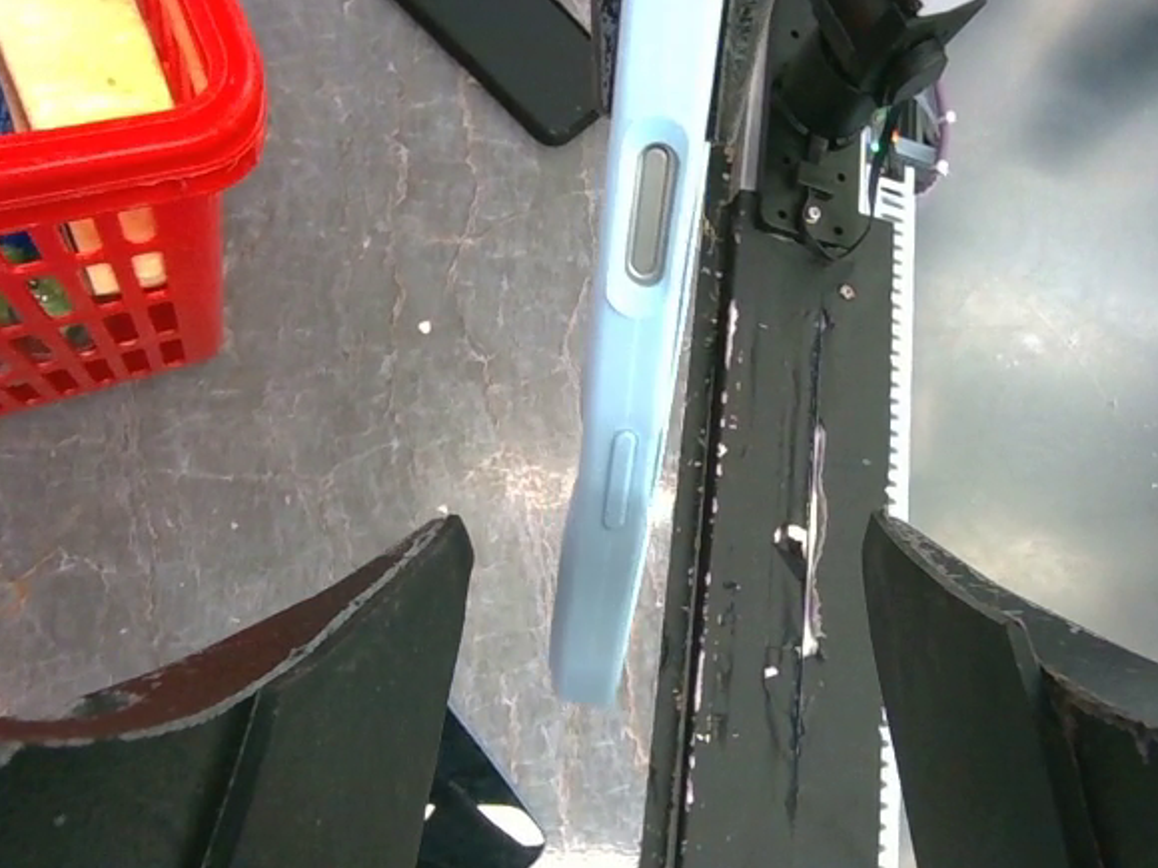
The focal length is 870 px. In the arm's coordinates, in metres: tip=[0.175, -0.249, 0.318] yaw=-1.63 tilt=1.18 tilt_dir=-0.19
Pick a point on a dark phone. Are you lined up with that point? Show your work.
Dark phone: pixel (484, 38)
Where the gripper would land if it went straight down: (488, 631)
Offset right in the picture ~ -0.024 m
Offset up in the picture ~ 0.339 m
Picture right, in the arm's axes = (cos(yaw), sin(yaw)) = (cos(-1.63), sin(-1.63)) = (-0.059, -0.998)
Picture up, in the arm's axes = (-sin(yaw), cos(yaw)) = (0.998, -0.059)
Move = offset right * picture right + offset up * picture up = -0.024 * (-0.059, -0.998) + 0.339 * (0.998, -0.059) = (0.340, 0.004) m
New position = tip + move = (0.175, -0.249) + (0.340, 0.004) = (0.515, -0.245) m
Distance to move = sqrt(0.340**2 + 0.004**2) = 0.340 m
Lined up (within 0.02 m)? 0.340 >= 0.02, so no
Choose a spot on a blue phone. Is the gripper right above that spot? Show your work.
Blue phone: pixel (653, 92)
Where the gripper would land if it went straight down: (488, 631)
Offset right in the picture ~ -0.018 m (as if seen from straight overhead; perspective puts the point's pixel right of the landing spot)
Offset up in the picture ~ 0.046 m
Picture right, in the arm's axes = (cos(yaw), sin(yaw)) = (cos(-1.63), sin(-1.63)) = (-0.059, -0.998)
Picture up, in the arm's axes = (-sin(yaw), cos(yaw)) = (0.998, -0.059)
Move = offset right * picture right + offset up * picture up = -0.018 * (-0.059, -0.998) + 0.046 * (0.998, -0.059) = (0.047, 0.015) m
New position = tip + move = (0.175, -0.249) + (0.047, 0.015) = (0.222, -0.234) m
Distance to move = sqrt(0.047**2 + 0.015**2) = 0.049 m
Lined up (within 0.02 m)? 0.049 >= 0.02, so no
